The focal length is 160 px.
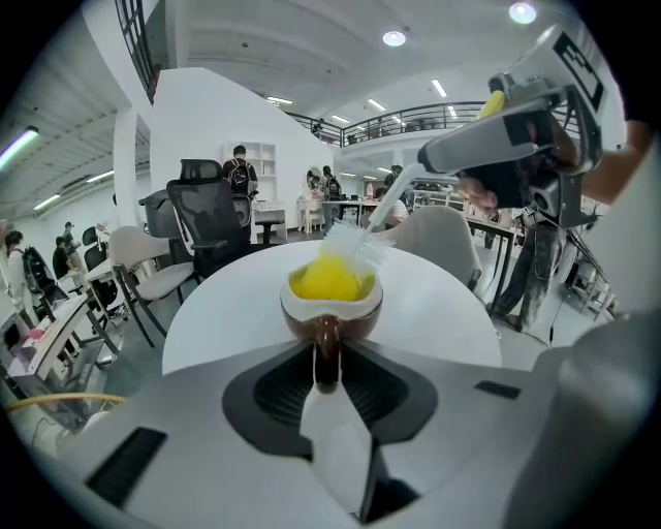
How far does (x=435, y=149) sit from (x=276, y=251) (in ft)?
1.262

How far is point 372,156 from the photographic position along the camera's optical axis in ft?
15.463

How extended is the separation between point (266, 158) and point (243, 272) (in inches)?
126.51

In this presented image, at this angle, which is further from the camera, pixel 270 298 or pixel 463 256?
pixel 463 256

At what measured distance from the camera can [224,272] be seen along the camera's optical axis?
287 millimetres

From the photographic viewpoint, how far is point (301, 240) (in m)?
3.097

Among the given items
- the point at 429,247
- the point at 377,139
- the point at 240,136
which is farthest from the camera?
the point at 377,139

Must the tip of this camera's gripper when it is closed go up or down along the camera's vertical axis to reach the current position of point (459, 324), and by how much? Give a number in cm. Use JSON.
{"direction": "down", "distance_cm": 3.4}

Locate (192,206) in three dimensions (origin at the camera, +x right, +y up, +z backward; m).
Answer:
(-0.866, 0.359, -0.758)

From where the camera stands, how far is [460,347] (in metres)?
0.146

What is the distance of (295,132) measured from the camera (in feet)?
9.182

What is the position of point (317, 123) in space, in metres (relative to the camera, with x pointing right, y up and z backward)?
(-0.451, 4.889, -4.360)

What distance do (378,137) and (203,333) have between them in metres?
5.810

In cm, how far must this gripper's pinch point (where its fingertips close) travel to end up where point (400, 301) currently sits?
15.6

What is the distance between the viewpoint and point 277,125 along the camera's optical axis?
2.479 meters

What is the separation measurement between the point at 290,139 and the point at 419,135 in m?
3.386

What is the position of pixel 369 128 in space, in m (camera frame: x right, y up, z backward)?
(1.300, 4.531, -4.202)

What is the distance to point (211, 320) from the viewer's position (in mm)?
177

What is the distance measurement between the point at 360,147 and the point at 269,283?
234.92 inches

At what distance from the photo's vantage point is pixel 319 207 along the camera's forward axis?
3537 mm

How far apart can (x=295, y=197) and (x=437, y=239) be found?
10.869 feet

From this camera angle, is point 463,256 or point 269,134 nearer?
point 463,256

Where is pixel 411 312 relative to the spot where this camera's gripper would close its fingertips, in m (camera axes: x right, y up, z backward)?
(0.110, -0.019, -0.097)

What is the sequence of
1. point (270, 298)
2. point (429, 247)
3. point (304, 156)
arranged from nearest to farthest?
point (270, 298) → point (429, 247) → point (304, 156)

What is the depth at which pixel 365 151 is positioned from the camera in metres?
4.549

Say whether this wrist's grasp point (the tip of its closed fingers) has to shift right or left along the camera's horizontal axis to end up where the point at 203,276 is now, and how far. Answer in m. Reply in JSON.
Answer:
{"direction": "left", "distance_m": 0.729}

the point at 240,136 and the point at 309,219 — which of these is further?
the point at 309,219
